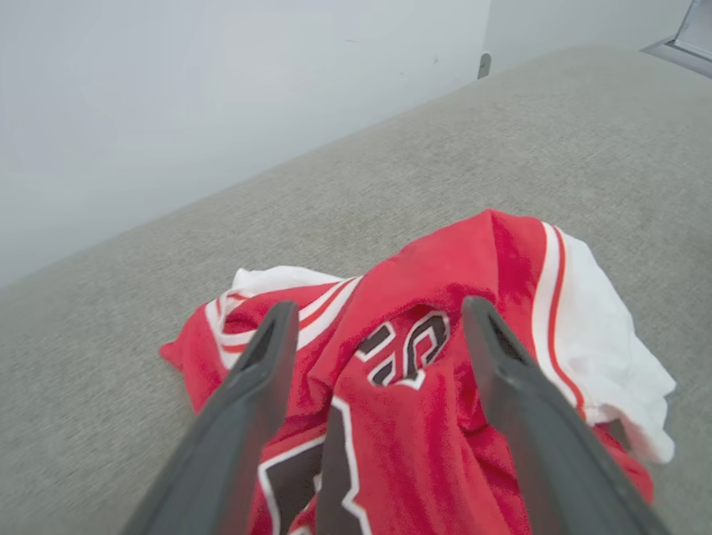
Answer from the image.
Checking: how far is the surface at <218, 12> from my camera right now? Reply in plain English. Seen from the camera, the surface at <218, 12> lies at a depth of 37.6 centimeters.
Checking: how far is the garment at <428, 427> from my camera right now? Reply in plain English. Seen from the camera, the garment at <428, 427> lies at a depth of 14.4 centimeters.
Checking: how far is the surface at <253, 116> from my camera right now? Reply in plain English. Seen from the camera, the surface at <253, 116> lies at a depth of 46.1 centimeters.
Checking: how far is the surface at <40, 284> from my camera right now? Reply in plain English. Seen from the camera, the surface at <40, 284> lies at a depth of 30.5 centimeters.
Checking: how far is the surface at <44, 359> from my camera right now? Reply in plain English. Seen from the camera, the surface at <44, 359> lies at a depth of 25.9 centimeters.
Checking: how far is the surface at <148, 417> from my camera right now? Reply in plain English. Seen from the camera, the surface at <148, 417> lies at a depth of 22.8 centimeters.
